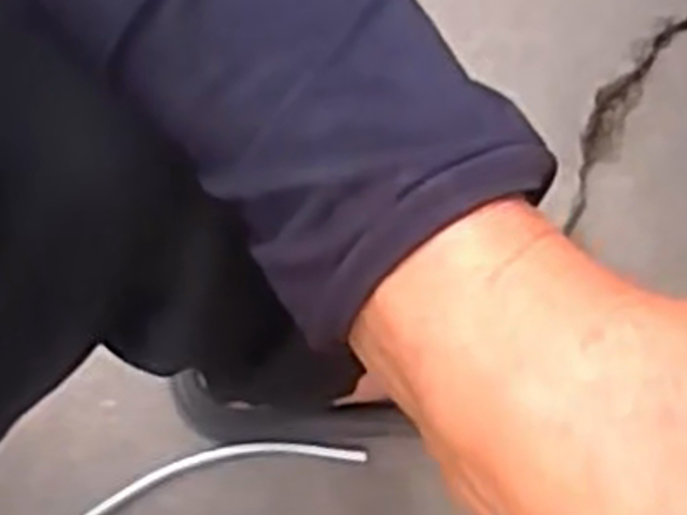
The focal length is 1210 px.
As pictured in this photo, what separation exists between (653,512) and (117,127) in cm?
18.3

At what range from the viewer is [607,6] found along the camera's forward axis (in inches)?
35.70

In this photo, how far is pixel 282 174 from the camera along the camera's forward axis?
0.247 meters

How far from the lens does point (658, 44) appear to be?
35.68 inches

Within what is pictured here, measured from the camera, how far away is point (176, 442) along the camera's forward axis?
794mm

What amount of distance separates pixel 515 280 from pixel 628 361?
1.09 inches

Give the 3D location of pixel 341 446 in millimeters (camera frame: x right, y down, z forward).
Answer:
(-1, 123, 786)

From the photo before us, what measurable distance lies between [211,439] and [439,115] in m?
0.575

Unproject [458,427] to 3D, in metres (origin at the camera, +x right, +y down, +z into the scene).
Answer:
(0.021, 0.031, 0.219)

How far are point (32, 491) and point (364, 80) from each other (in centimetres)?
59.9

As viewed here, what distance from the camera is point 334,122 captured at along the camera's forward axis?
0.243m

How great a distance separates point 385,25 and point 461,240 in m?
0.055

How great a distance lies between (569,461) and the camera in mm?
203

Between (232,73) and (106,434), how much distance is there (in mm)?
579

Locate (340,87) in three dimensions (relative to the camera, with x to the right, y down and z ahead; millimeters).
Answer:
(-1, -34, 245)

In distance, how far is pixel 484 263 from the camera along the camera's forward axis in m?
0.226

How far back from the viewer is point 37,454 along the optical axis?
2.593 feet

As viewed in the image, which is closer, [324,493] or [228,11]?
[228,11]

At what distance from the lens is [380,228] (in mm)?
234
